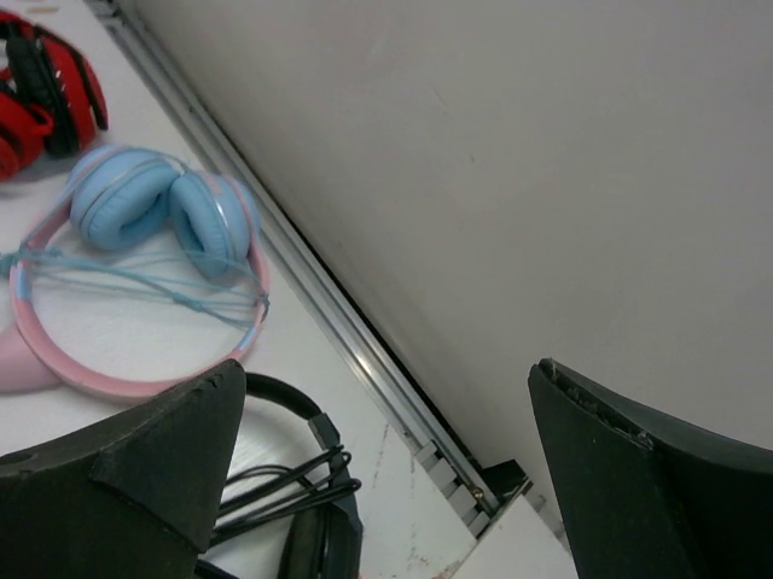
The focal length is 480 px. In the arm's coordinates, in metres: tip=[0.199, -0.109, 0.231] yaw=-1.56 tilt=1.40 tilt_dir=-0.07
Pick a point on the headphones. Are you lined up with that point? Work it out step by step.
Headphones: at (125, 189)
Going straight down, the gripper lands at: (252, 485)
Gap right in the picture ~ -0.127 m
Gap up in the picture ~ 0.180 m
Picture right, in the arm's axes = (cos(yaw), sin(yaw)) = (cos(-1.56), sin(-1.56)) = (0.011, -1.000)
Picture up, in the arm's axes = (-sin(yaw), cos(yaw)) = (1.000, 0.011)
Move = gap right * picture right + gap up * picture up = -0.127 * (0.011, -1.000) + 0.180 * (1.000, 0.011) = (0.179, 0.129) m
Goal = tip + move = (0.199, -0.109) + (0.179, 0.129) = (0.378, 0.020) m
Distance to move = sqrt(0.179**2 + 0.129**2) = 0.221 m
Lined up (within 0.02 m)? 0.221 >= 0.02, so no
